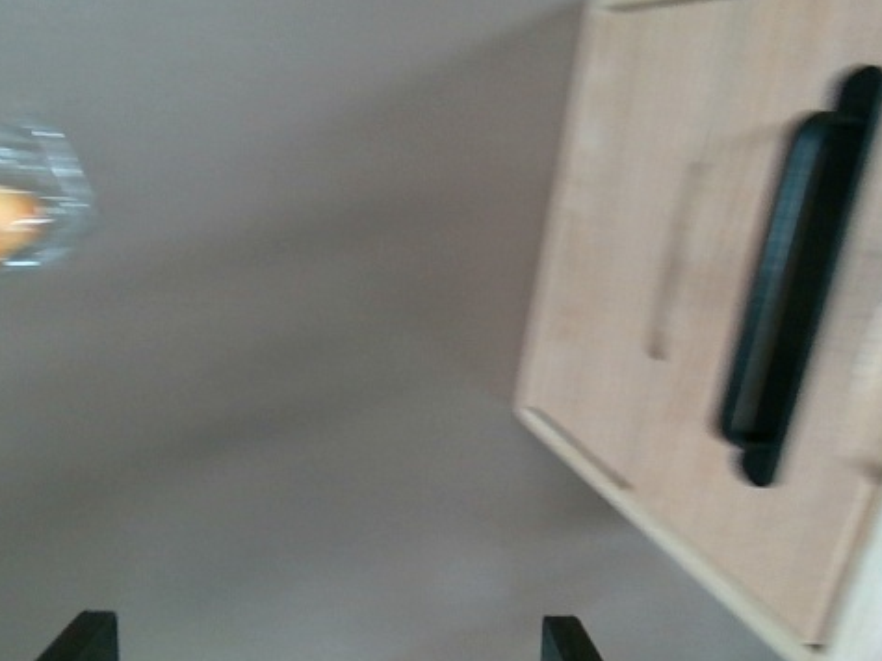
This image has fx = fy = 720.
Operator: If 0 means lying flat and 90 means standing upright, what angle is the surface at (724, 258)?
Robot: around 90 deg
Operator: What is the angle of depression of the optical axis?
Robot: around 59 deg
